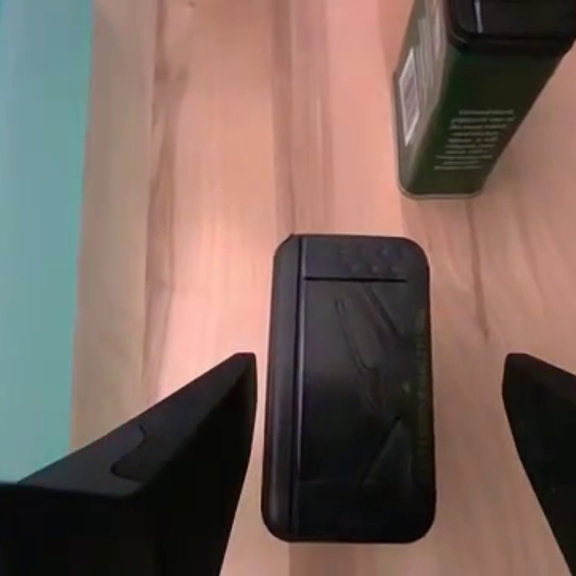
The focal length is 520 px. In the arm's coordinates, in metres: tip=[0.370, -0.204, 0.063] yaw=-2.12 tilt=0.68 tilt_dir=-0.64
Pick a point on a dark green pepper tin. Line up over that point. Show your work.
Dark green pepper tin: pixel (472, 120)
Going straight down, the gripper lands at: (376, 383)
Error right in the image ~ 0.032 m
Error up in the image ~ 0.077 m
Image right, in the arm's axes = (cos(yaw), sin(yaw)) = (cos(-2.12), sin(-2.12)) = (-0.522, -0.853)
Image up, in the arm's axes = (-sin(yaw), cos(yaw)) = (0.853, -0.522)
Move = error right * image right + error up * image up = 0.032 * (-0.522, -0.853) + 0.077 * (0.853, -0.522) = (0.049, -0.067) m
New position = tip + move = (0.370, -0.204) + (0.049, -0.067) = (0.419, -0.271) m
Length of the move = sqrt(0.049**2 + (-0.067)**2) = 0.083 m
Lined up before the move (within 0.02 m)? 0.083 >= 0.02, so no
